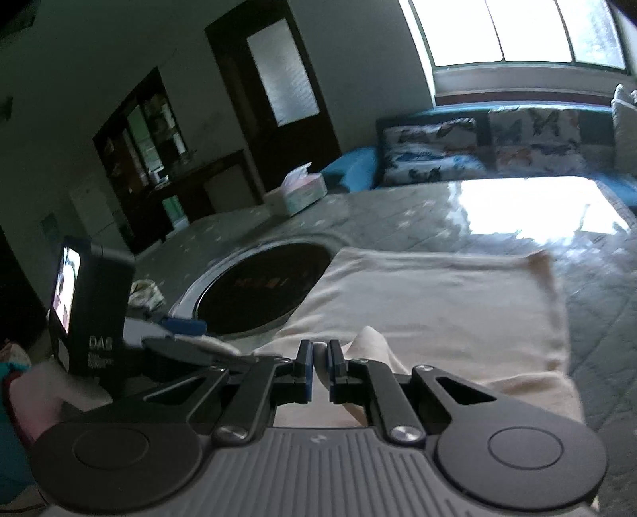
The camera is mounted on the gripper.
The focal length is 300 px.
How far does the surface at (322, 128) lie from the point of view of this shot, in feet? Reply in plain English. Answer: The surface at (322, 128) is at a depth of 7.3 ft.
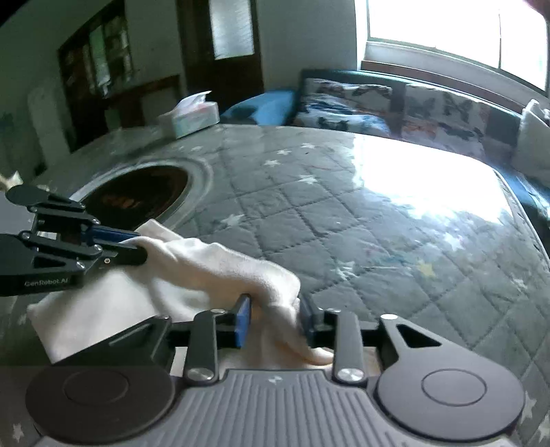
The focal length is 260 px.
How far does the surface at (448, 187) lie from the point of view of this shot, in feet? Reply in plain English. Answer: The surface at (448, 187) is at a depth of 1.0 ft.
